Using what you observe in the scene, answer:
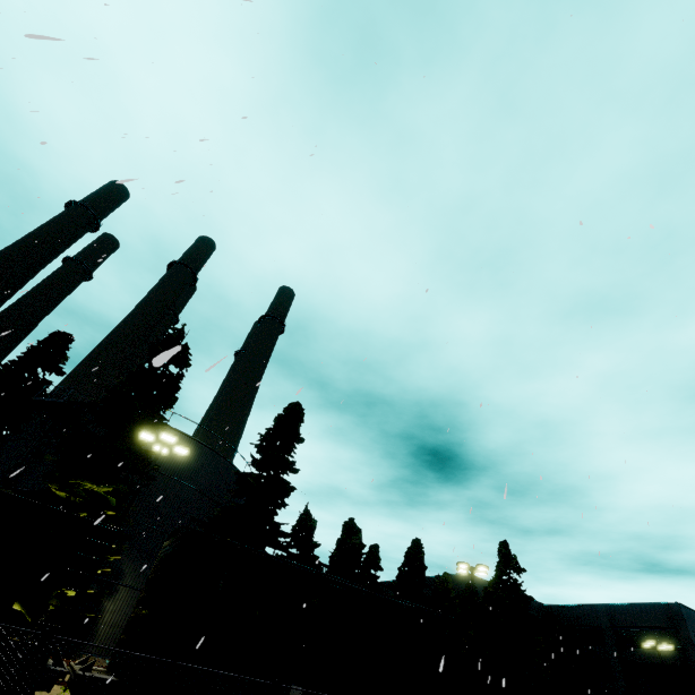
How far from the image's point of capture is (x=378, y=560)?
51.6 metres

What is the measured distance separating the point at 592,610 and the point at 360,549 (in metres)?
32.3

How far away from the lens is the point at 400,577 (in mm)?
37999

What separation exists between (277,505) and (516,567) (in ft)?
76.8

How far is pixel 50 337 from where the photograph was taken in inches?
1098

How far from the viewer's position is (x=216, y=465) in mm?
27711

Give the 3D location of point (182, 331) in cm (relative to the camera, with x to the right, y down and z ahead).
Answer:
(-1192, -113, 2618)

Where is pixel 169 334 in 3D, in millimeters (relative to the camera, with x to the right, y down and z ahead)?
(-12300, -841, 24962)

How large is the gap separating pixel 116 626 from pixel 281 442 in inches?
521

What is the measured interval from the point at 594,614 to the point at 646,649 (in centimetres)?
592

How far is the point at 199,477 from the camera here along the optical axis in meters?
26.2

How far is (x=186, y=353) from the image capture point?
25130 millimetres

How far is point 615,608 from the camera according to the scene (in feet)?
148

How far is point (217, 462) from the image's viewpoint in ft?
91.4

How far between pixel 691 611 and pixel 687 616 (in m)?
1.59

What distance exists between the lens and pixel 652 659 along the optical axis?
132 feet

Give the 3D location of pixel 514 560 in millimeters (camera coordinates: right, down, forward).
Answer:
(14954, 19252, 32513)

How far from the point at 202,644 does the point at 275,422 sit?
55.4 feet
